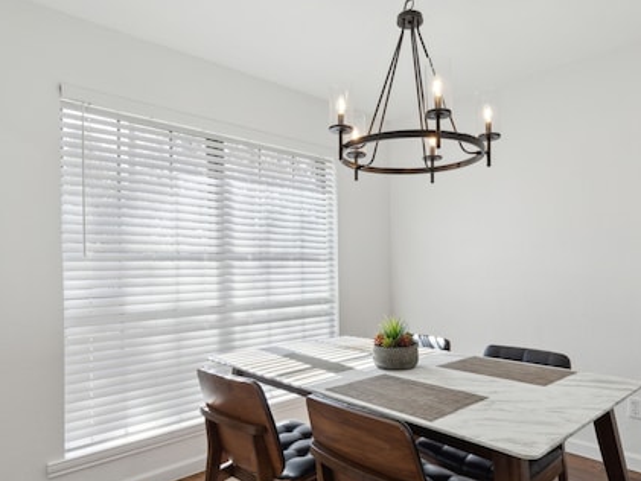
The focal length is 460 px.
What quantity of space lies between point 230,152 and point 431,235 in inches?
64.4

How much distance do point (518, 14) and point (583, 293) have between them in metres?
1.64

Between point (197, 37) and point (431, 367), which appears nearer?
point (431, 367)

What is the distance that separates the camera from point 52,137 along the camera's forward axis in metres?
2.32

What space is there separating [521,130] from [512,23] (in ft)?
2.78

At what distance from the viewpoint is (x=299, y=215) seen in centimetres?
333

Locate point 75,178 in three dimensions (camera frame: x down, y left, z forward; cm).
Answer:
(-30, 120, 238)

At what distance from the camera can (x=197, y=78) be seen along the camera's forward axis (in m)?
2.83

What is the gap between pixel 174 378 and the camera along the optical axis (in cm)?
266

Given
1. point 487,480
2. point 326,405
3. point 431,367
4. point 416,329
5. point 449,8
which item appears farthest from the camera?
point 416,329

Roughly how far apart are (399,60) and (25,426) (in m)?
2.73

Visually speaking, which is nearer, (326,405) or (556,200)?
(326,405)

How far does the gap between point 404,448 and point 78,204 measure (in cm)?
201

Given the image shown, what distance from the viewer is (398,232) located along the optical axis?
3.84 metres

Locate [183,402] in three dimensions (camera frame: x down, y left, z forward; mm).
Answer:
(940, 782, 2690)

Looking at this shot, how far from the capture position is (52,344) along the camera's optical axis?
225cm

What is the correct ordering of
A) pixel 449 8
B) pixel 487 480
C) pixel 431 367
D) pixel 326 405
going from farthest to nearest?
pixel 449 8 > pixel 431 367 > pixel 487 480 > pixel 326 405

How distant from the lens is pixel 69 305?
2332 mm

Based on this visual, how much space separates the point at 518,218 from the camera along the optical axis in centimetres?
305

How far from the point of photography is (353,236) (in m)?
3.65

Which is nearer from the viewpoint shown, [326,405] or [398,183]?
[326,405]

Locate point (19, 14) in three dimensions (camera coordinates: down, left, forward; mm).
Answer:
(-1029, 1370, 2268)

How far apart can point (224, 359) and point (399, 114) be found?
2.57 metres
